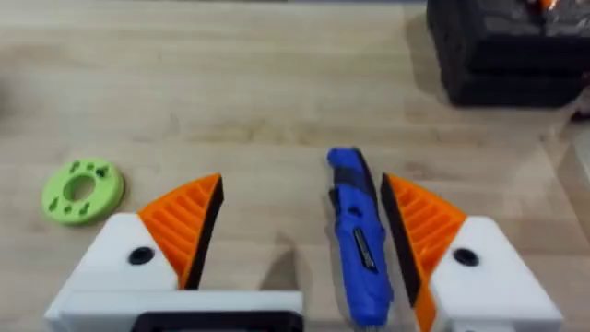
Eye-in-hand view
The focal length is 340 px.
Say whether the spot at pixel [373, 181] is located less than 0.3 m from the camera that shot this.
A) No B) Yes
A
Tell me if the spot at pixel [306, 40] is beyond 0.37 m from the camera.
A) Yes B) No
A
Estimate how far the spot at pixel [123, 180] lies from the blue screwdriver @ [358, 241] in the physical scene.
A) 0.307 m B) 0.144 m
A
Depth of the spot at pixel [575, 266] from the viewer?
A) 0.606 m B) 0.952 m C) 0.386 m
C
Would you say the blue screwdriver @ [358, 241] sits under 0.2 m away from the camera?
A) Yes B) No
B
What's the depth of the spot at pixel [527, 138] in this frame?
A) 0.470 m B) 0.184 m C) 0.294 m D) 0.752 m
A
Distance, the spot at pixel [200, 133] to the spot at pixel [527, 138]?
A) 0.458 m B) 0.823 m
A
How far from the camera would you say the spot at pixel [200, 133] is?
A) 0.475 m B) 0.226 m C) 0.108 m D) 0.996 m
A
